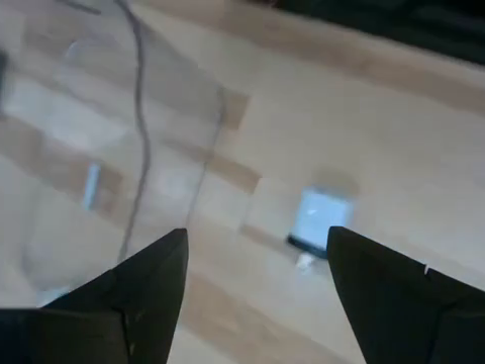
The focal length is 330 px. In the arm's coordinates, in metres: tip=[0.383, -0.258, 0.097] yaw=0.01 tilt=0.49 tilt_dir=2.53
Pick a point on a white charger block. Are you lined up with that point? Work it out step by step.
White charger block: pixel (325, 210)
Going straight down, the gripper lands at: (307, 210)
Error right in the image ≈ 0.010 m
Error up in the image ≈ 0.000 m
Image right, in the arm's axes = (cos(yaw), sin(yaw)) = (cos(0.01), sin(0.01)) = (1.000, 0.010)
Image up, in the arm's axes = (-sin(yaw), cos(yaw)) = (-0.010, 1.000)
Move = error right × image right + error up × image up = 0.010 × (1.000, 0.010) + 0.000 × (-0.010, 1.000) = (0.010, 0.000) m
Target = tip + move = (0.383, -0.258) + (0.010, 0.000) = (0.393, -0.258) m
Distance to move = √(0.010² + 0.000²) = 0.010 m
Lined up (within 0.02 m)? 0.010 < 0.02, so yes
